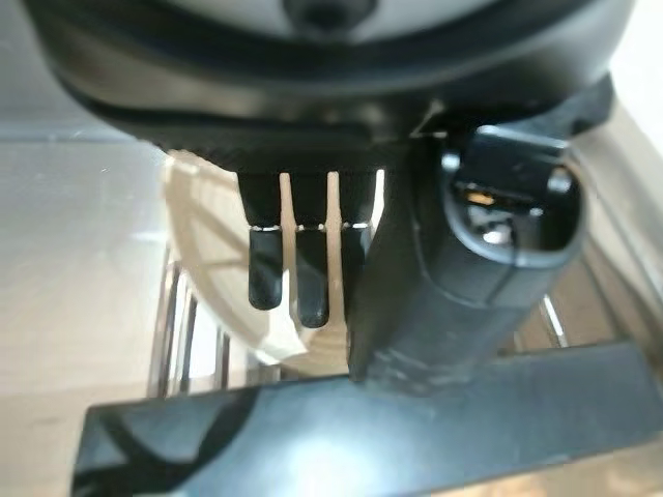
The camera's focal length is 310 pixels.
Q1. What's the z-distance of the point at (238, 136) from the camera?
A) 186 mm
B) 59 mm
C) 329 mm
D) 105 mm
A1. B

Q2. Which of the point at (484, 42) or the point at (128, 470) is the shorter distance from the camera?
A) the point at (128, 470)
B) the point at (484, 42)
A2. B

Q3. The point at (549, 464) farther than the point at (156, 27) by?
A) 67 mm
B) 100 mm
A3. A

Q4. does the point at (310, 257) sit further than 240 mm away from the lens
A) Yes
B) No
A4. B

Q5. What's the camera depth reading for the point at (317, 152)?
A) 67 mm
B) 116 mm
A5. A

